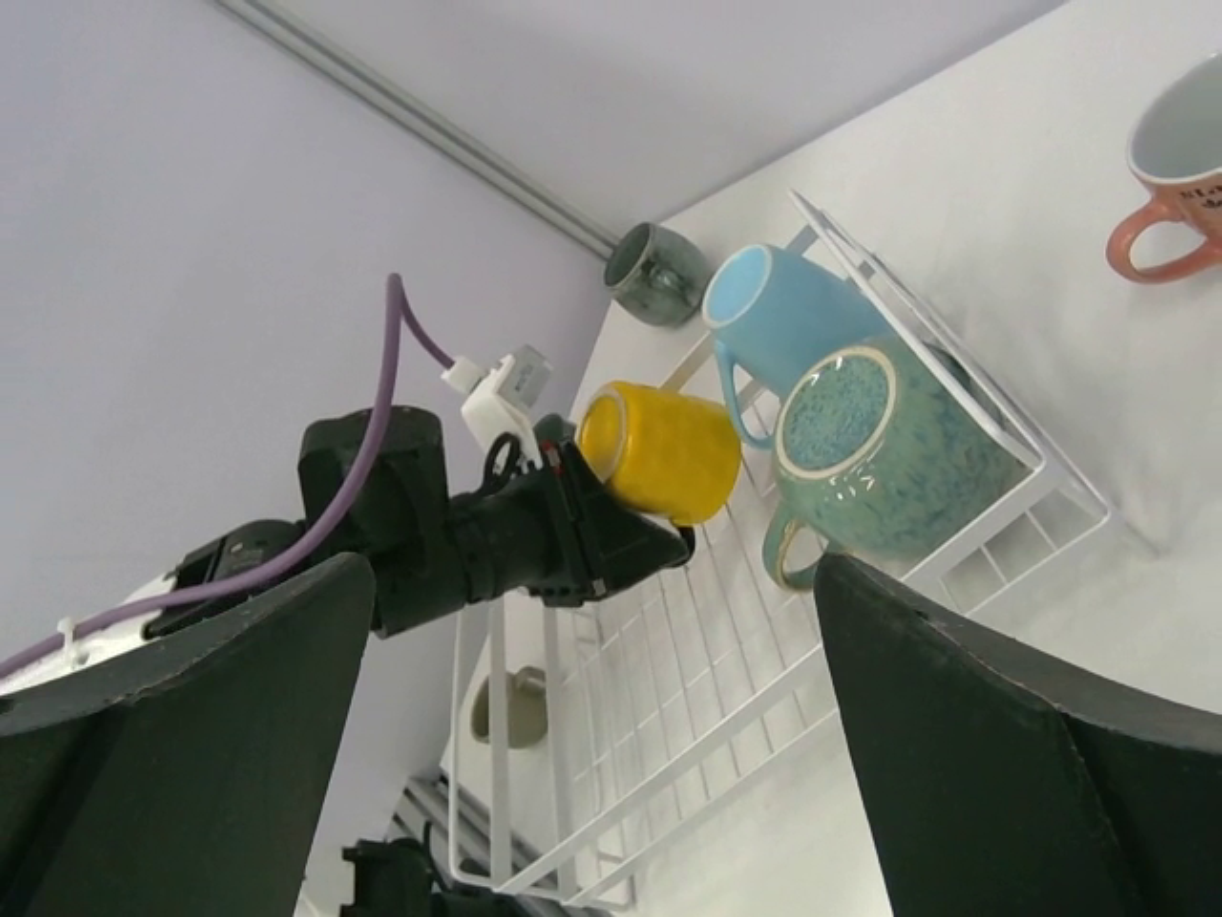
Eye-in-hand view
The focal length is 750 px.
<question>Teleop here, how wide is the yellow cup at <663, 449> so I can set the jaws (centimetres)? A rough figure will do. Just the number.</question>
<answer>11</answer>
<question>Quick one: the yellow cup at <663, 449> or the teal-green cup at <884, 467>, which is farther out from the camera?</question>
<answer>yellow cup</answer>
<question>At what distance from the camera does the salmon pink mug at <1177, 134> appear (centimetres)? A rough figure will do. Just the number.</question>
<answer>33</answer>
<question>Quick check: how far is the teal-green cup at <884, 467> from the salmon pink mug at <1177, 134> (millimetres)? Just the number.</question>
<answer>202</answer>
